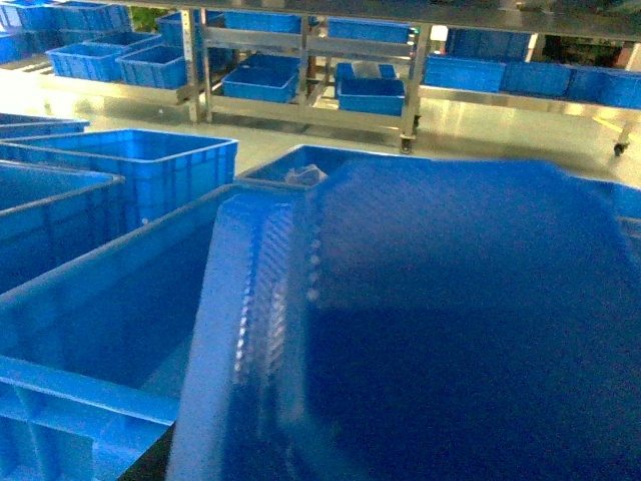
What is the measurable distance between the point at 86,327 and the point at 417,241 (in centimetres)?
32.3

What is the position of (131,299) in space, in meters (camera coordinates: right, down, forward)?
(-0.177, 0.044, 0.361)

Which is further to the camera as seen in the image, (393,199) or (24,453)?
(24,453)

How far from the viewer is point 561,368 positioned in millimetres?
54

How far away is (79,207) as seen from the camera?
48.0cm

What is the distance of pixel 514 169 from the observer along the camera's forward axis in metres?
0.073

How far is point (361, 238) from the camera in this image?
63 mm

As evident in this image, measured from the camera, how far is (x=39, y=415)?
0.195 m

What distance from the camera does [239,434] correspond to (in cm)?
6.4

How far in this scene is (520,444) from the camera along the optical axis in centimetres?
5.1

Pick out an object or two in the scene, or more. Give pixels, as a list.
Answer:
- open blue crate (110, 311)

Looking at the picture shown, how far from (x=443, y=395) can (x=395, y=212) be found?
0.029m

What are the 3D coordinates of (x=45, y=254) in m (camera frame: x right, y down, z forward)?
(-0.310, 0.004, 0.440)

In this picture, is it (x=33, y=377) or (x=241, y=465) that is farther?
(x=33, y=377)

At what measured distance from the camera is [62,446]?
0.205 meters

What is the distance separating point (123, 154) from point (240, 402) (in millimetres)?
1127

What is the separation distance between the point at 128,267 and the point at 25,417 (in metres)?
0.174

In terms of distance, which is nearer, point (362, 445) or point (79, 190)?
point (362, 445)
